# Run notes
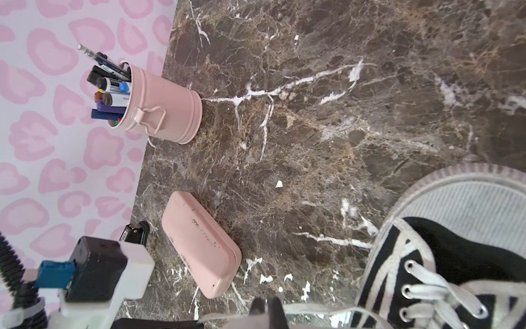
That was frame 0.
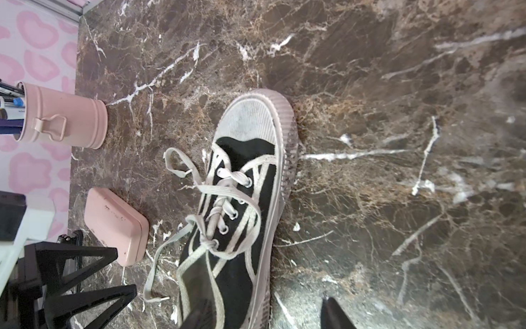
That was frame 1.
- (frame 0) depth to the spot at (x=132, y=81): 0.33 meters.
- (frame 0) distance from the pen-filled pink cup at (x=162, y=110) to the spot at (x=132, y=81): 0.05 meters.
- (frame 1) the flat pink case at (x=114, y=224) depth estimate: 0.37 meters.
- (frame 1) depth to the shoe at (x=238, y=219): 0.21 meters.
